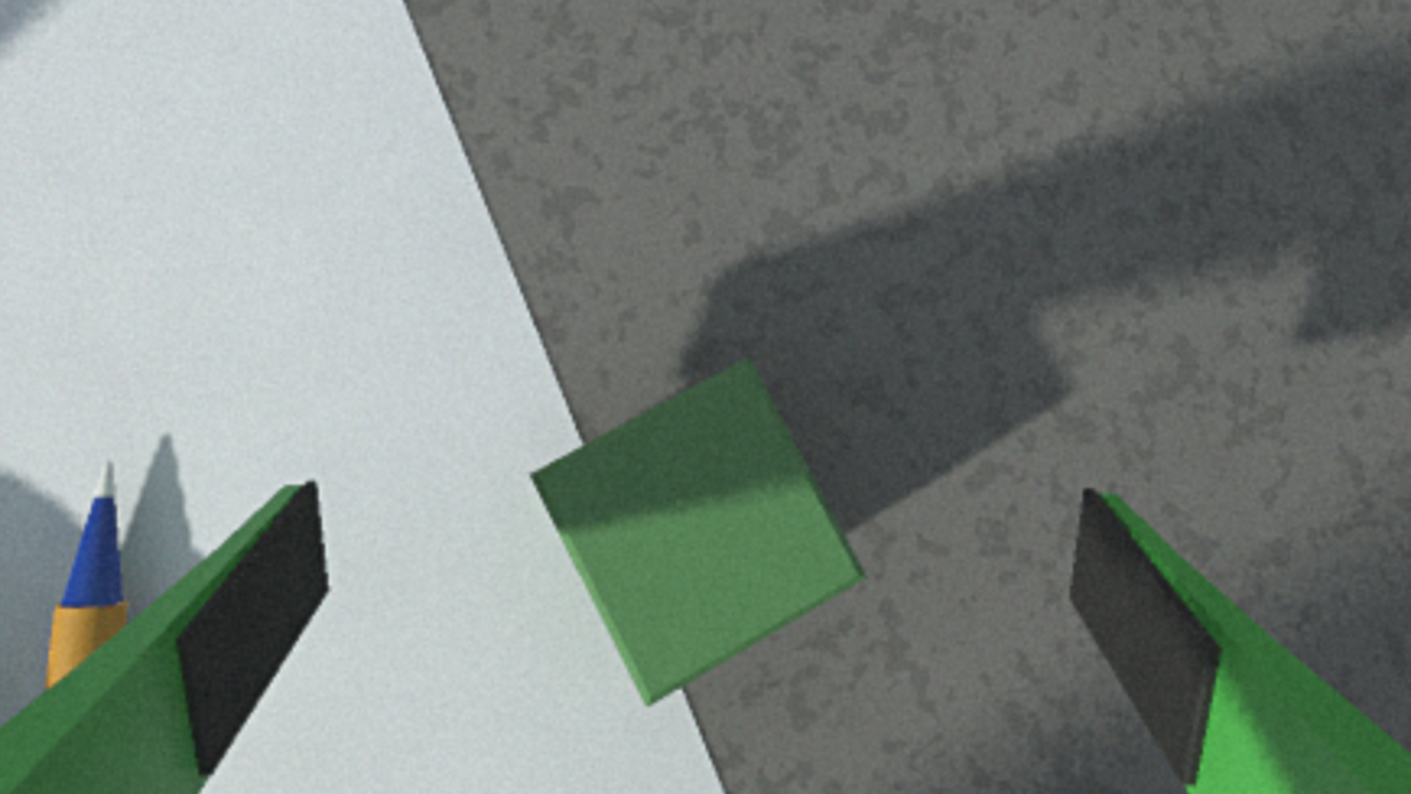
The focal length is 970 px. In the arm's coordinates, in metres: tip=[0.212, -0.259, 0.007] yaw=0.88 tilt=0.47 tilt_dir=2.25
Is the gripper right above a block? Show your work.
Block: pixel (697, 528)
Spot straight below the gripper: (692, 533)
Error right in the image: about 0.001 m
Error up in the image: about 0.001 m
Image right, in the arm's axes = (cos(yaw), sin(yaw)) = (cos(0.88), sin(0.88)) = (0.637, 0.771)
Image up, in the arm's axes = (-sin(yaw), cos(yaw)) = (-0.771, 0.637)
Move = error right * image right + error up * image up = 0.001 * (0.637, 0.771) + 0.001 * (-0.771, 0.637) = (0.000, 0.001) m
Goal = tip + move = (0.212, -0.259) + (0.000, 0.001) = (0.212, -0.258) m
Distance to move = sqrt(0.000^2 + 0.001^2) = 0.001 m
Lined up (within 0.02 m)? 0.001 < 0.02, so yes
